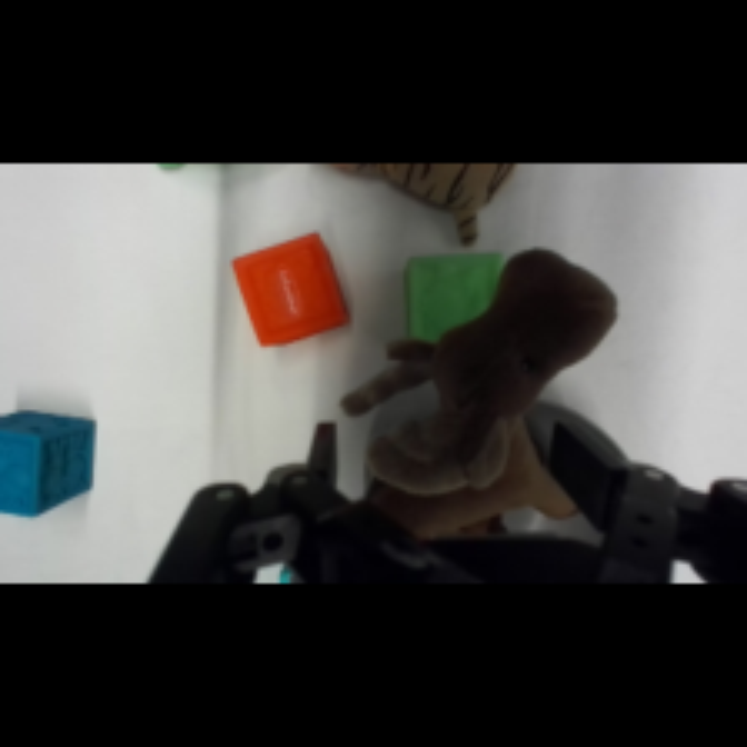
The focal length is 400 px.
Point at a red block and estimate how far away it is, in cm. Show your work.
Position in the image: (288, 288)
Edge pixels: (245, 306), (334, 277)
Size in pixels = √((334 - 245)² + (306 - 277)²) = 94 px
Physical size ≈ 5.6 cm
Depth = focal length · physical size / size in pixels = 400 · 5.6 / 94 = 23.8 cm
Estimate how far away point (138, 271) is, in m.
0.293
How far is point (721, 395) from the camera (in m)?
0.292
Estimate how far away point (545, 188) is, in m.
0.281
